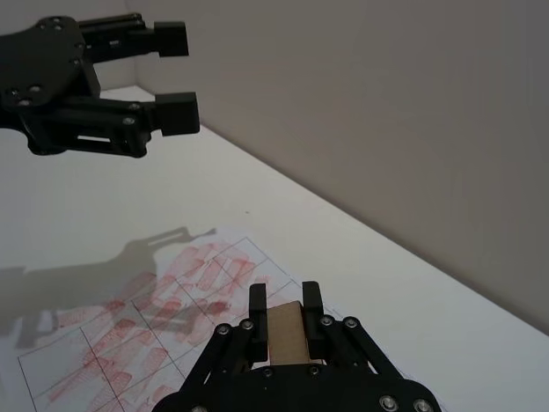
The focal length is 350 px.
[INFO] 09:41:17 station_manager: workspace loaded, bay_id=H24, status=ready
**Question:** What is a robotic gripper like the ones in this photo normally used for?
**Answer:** It is normally used for grasping, holding and moving objects.

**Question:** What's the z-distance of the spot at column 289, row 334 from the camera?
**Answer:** 14.8 centimeters

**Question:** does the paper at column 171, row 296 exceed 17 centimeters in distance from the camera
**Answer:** yes

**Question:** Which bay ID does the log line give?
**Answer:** Bay H24

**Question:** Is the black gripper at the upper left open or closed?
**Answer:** It is open, with a clear gap between its two fingers.

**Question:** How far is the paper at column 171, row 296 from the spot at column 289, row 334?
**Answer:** 17.4 centimeters

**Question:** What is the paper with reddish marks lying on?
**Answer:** The paper is lying on a flat white surface.

